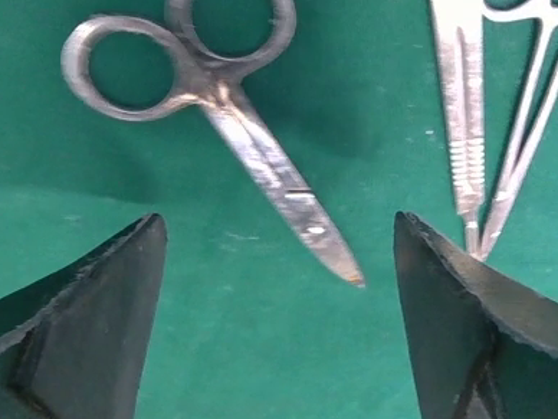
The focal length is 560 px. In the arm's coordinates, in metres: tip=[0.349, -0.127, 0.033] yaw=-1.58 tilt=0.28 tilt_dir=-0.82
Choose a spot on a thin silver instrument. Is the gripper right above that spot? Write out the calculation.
Thin silver instrument: at (207, 77)
Where the gripper would land: (270, 177)
Gap right in the picture ≈ -0.014 m
Gap up in the picture ≈ 0.036 m
Picture right, in the arm's axes = (cos(yaw), sin(yaw)) = (cos(-1.58), sin(-1.58)) = (-0.009, -1.000)
Picture up, in the arm's axes = (-sin(yaw), cos(yaw)) = (1.000, -0.009)
Move = gap right × picture right + gap up × picture up = -0.014 × (-0.009, -1.000) + 0.036 × (1.000, -0.009) = (0.036, 0.014) m
Goal = tip + move = (0.349, -0.127) + (0.036, 0.014) = (0.385, -0.113) m
Distance to move = √(0.036² + 0.014²) = 0.039 m
Lined up (within 0.02 m)? 0.039 ≥ 0.02, so no
